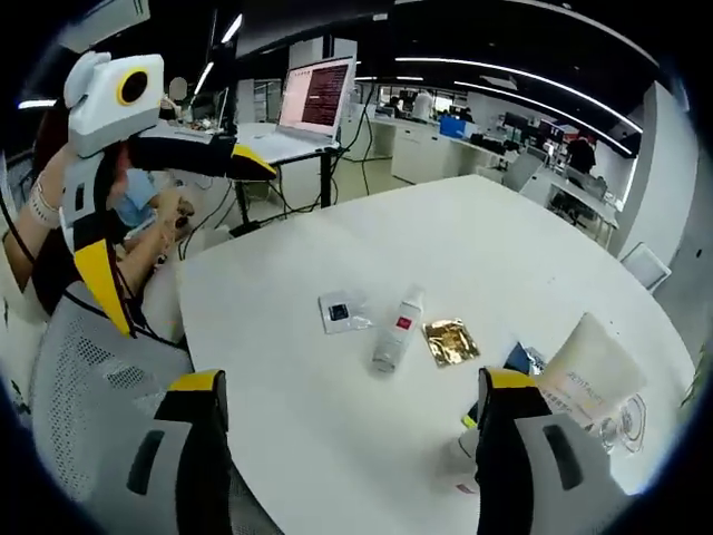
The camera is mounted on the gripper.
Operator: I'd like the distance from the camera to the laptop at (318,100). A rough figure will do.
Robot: 50 cm
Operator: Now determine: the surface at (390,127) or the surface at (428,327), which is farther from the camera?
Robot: The surface at (390,127)
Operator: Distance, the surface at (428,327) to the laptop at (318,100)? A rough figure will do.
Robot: 59 cm
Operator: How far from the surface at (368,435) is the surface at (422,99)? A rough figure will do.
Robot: 447 cm
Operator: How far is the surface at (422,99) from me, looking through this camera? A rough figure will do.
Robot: 319 cm
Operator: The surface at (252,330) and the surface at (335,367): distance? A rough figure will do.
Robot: 11 cm
